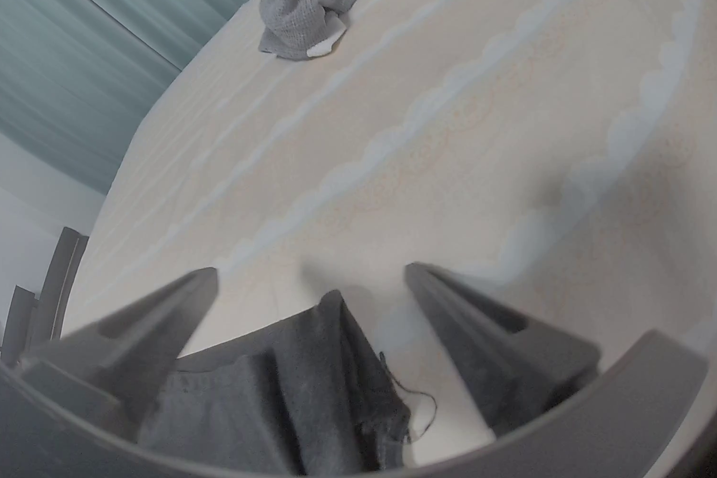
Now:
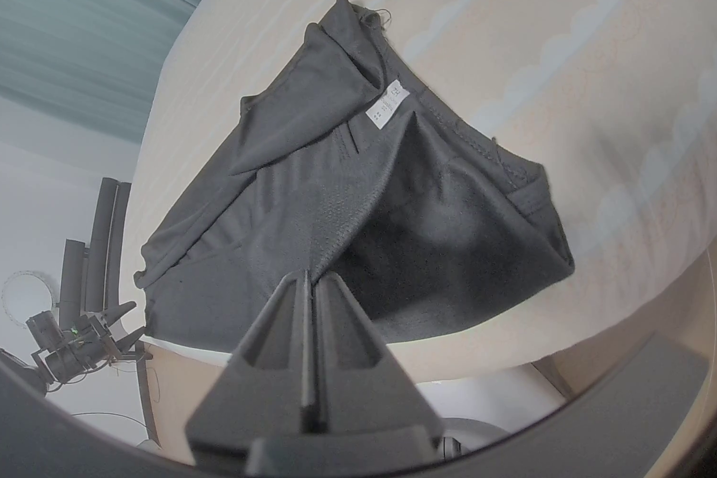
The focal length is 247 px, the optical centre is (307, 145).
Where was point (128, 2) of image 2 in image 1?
[114, 52]
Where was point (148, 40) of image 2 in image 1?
[129, 95]
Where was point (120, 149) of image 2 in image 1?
[88, 200]
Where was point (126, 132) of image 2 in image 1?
[97, 183]
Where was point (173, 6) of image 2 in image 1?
[158, 65]
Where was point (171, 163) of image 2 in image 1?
[102, 301]
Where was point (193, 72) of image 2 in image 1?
[143, 179]
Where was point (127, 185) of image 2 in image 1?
[88, 241]
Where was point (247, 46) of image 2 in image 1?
[185, 211]
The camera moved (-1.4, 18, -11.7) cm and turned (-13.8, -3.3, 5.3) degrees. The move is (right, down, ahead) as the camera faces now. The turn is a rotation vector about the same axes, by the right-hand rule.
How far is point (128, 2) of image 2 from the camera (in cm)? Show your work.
Same point in image 1: (114, 52)
Lens distortion: too large to triangulate
Estimated depth ~ 124.8 cm
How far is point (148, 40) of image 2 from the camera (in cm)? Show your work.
Same point in image 1: (129, 95)
Lens distortion: too large to triangulate
Estimated depth ~ 149.8 cm
